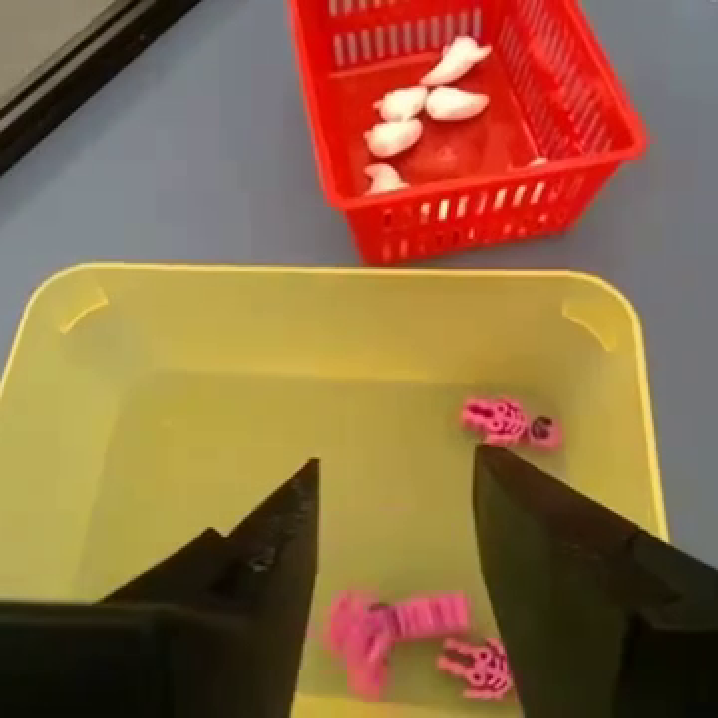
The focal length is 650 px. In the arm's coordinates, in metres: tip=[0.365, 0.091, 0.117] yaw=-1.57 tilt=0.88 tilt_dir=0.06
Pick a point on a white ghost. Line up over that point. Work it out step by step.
White ghost: at (463, 52)
Going straight down, the gripper lands at: (378, 602)
Gap right in the image ≈ 0.051 m
Gap up in the image ≈ 0.249 m
Image right, in the arm's axes = (cos(yaw), sin(yaw)) = (cos(-1.57), sin(-1.57)) = (0.001, -1.000)
Image up, in the arm's axes = (-sin(yaw), cos(yaw)) = (1.000, 0.001)
Move = gap right × image right + gap up × image up = 0.051 × (0.001, -1.000) + 0.249 × (1.000, 0.001) = (0.249, -0.051) m
New position = tip + move = (0.365, 0.091) + (0.249, -0.051) = (0.614, 0.040) m
Length of the move = √(0.249² + (-0.051)²) = 0.254 m
Lined up to begin with (within 0.02 m)? 0.254 ≥ 0.02, so no
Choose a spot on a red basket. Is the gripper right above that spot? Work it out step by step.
Red basket: at (481, 200)
Going straight down, the gripper lands at: (378, 602)
Gap right in the image ≈ 0.043 m
Gap up in the image ≈ 0.134 m
Image right, in the arm's axes = (cos(yaw), sin(yaw)) = (cos(-1.57), sin(-1.57)) = (0.001, -1.000)
Image up, in the arm's axes = (-sin(yaw), cos(yaw)) = (1.000, 0.001)
Move = gap right × image right + gap up × image up = 0.043 × (0.001, -1.000) + 0.134 × (1.000, 0.001) = (0.134, -0.043) m
New position = tip + move = (0.365, 0.091) + (0.134, -0.043) = (0.499, 0.048) m
Length of the move = √(0.134² + (-0.043)²) = 0.141 m
Lined up (within 0.02 m)? 0.141 ≥ 0.02, so no
